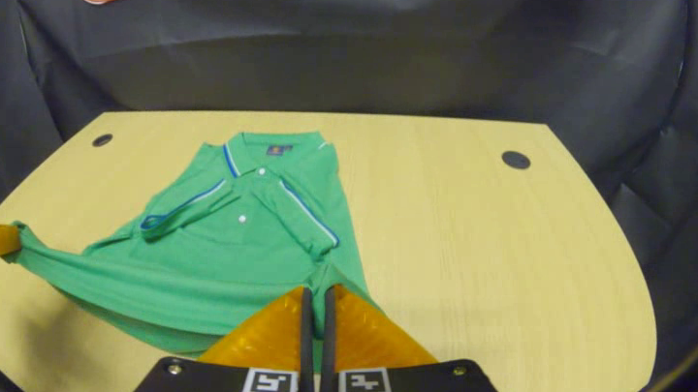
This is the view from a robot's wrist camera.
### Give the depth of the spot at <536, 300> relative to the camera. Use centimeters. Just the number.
28.7

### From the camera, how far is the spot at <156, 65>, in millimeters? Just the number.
526

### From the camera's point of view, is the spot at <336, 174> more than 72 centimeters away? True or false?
False

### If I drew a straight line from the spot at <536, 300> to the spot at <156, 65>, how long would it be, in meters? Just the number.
0.819

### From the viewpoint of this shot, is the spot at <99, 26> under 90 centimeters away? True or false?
True

